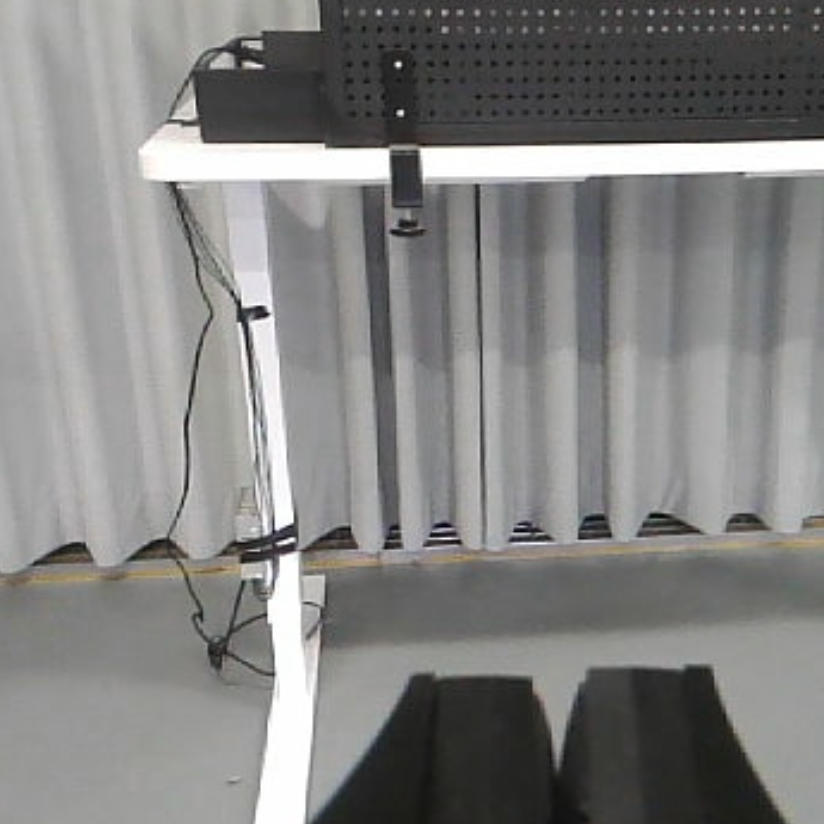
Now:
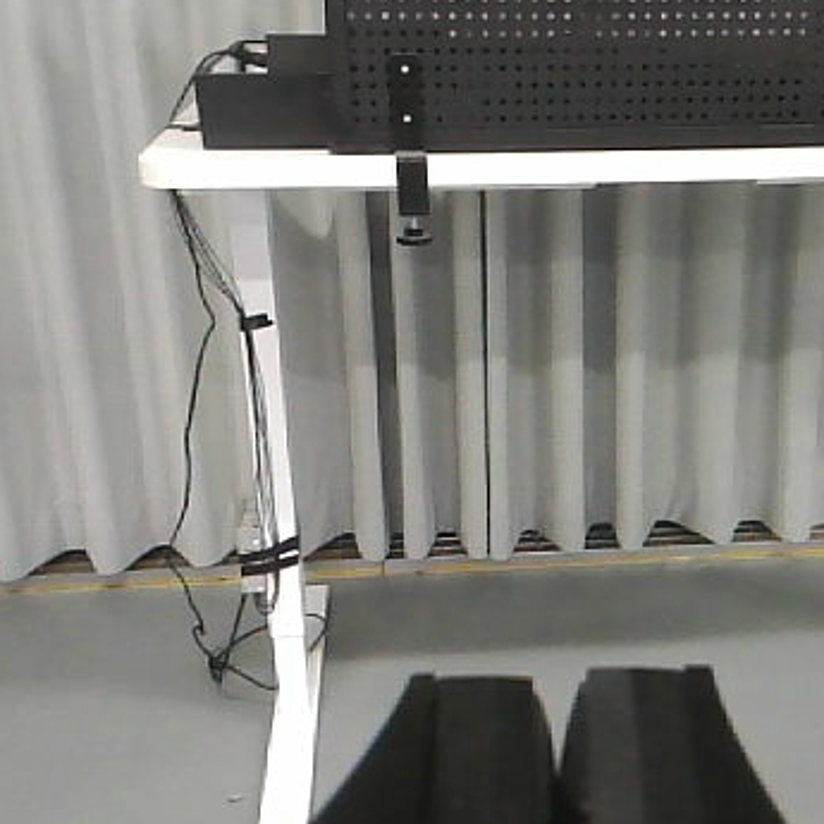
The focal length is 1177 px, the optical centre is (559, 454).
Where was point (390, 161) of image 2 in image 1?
[384, 154]
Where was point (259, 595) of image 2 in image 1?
[257, 582]
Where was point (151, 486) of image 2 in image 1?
[150, 478]
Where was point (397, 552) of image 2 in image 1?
[394, 543]
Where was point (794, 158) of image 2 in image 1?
[779, 151]
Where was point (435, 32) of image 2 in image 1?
[428, 28]
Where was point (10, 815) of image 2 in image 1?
[14, 798]
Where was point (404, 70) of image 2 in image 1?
[398, 65]
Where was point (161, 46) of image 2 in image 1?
[159, 43]
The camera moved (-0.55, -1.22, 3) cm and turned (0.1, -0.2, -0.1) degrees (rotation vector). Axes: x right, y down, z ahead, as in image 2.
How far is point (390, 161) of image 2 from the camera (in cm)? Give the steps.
Match in image 1: (384, 154)
Lens distortion: small
Corrected for the turn = (384, 154) rotated by (-0.1, 0.2, 0.1) degrees = (389, 156)
Disparity in y = 156 - 161 = -5 px, too small to triangulate
Estimated depth ≈ 114.7 cm
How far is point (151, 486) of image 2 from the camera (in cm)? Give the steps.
Match in image 1: (150, 478)
Lens distortion: small
Corrected for the turn = (150, 478) rotated by (-0.1, 0.2, 0.1) degrees = (155, 479)
Disparity in y = 479 - 486 = -7 px, too small to triangulate
Estimated depth ≈ 204.2 cm
